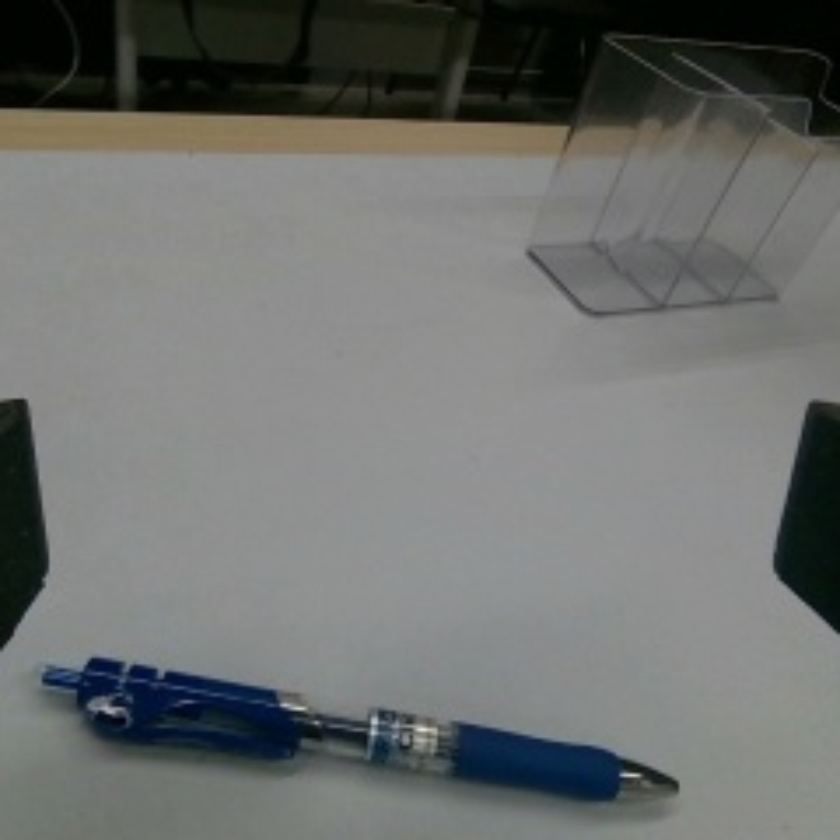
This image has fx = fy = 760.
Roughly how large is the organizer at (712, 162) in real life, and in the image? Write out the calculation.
True size: about 12.5 cm
Edges: (663, 305), (758, 45)
Size in pixels = sqrt((758 - 663)^2 + (305 - 45)^2) = 277 px
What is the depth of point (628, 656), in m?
0.212
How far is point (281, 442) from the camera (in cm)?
24.9
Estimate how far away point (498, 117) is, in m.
2.286
